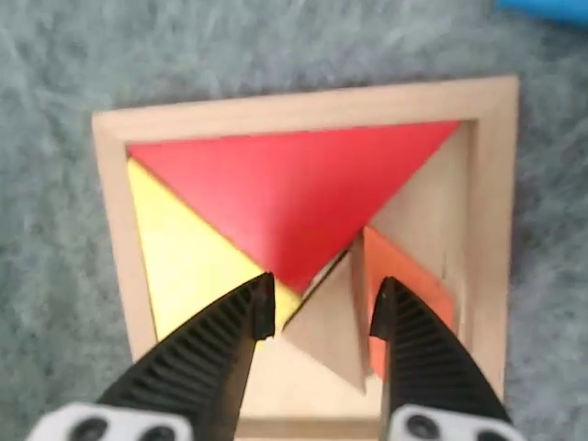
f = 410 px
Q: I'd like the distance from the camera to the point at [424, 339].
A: 98 mm
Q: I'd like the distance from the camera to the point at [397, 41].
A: 116 mm
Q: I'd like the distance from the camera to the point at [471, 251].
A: 122 mm
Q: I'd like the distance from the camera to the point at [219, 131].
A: 121 mm
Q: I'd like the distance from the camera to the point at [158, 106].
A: 126 mm
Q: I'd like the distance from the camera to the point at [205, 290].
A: 134 mm
